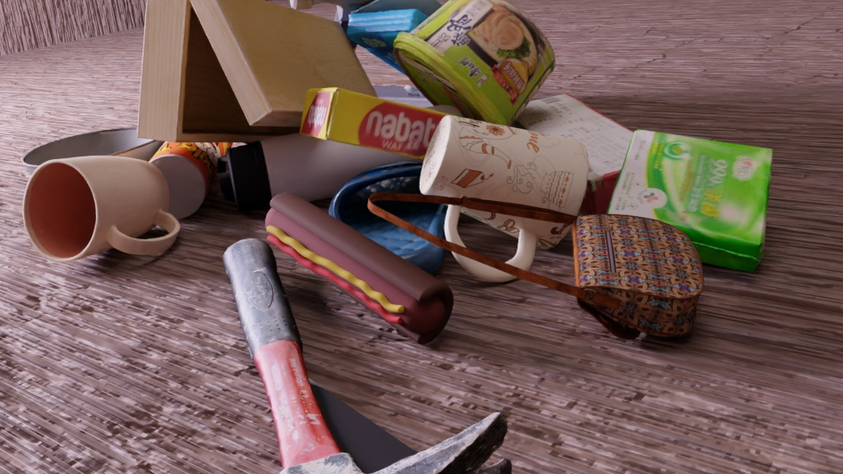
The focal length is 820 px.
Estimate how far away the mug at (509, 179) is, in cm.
56.8
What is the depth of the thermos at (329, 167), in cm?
77.3
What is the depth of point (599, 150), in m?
0.72
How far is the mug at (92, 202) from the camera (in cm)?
68.9
